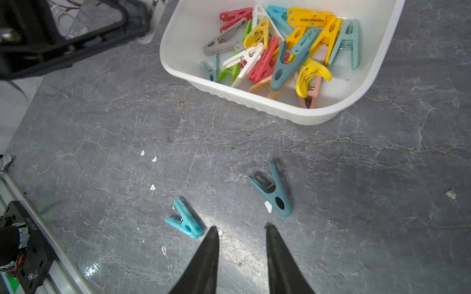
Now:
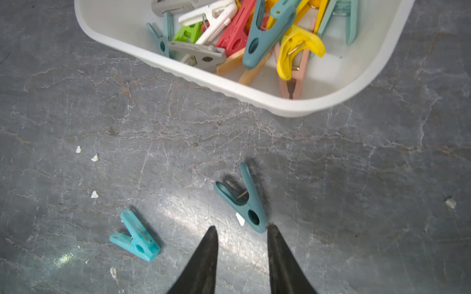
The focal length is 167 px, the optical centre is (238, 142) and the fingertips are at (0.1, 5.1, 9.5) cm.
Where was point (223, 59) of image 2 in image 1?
[254, 83]
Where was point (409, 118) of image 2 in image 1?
[408, 125]
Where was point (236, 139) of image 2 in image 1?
[265, 143]
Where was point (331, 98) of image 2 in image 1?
[337, 106]
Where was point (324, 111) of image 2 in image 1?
[336, 120]
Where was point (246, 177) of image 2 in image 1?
[273, 171]
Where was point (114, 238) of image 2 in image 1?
[168, 220]
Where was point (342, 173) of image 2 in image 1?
[353, 169]
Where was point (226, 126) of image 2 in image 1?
[256, 133]
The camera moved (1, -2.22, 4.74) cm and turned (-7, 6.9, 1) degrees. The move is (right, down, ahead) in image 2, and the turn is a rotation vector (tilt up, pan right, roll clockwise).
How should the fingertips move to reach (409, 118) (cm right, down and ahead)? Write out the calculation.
In image 1: (408, 125)
Lens distortion: small
Corrected for the turn = (408, 125) rotated by (7, -6.9, -1) degrees = (374, 104)
Parallax in x = 374 − 409 = -35 px
Pixels from centre = 374 − 238 = 136 px
Depth = (focal length × move right − pixels from centre × move ahead) ÷ parallax = (167 × 1 − 136 × 4.74) ÷ (-35) = (167 − 644.64) ÷ (-35) = -477.64 ÷ (-35) = 13.6 cm
Right of the camera ≈ 14.0 cm
Down from the camera ≈ -1.8 cm
Offset = (right, down, depth) − fingertips = (14.0, -1.8, 13.6) − (0.1, 5.1, 9.5) = (13.9, -6.9, 4.1) cm
Would closing now pinch that exact spot? no
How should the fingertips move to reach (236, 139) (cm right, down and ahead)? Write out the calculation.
In image 1: (265, 143)
Lens distortion: small
Corrected for the turn = (265, 143) rotated by (7, -6.9, -1) degrees = (245, 122)
Parallax in y = 122 − 139 = -17 px
Pixels from centre = 122 − 142 = -20 px
Depth = (focal length × move down − pixels from centre × move ahead) ÷ parallax = (167 × (-2.22) − (-20) × 4.74) ÷ (-17) = (-370.74 − (-94.8)) ÷ (-17) = -275.94 ÷ (-17) = 16.2 cm
Right of the camera = (x − centre x) × depth ÷ focal length = (236 − 238) × 16.2 ÷ 167 = -0.2 cm
Down from the camera = (y − centre y) × depth ÷ focal length = (139 − 142) × 16.2 ÷ 167 = -0.3 cm
Offset = (right, down, depth) − fingertips = (-0.2, -0.3, 16.2) − (0.1, 5.1, 9.5) = (-0.3, -5.4, 6.7) cm
Would closing now pinch that exact spot? no
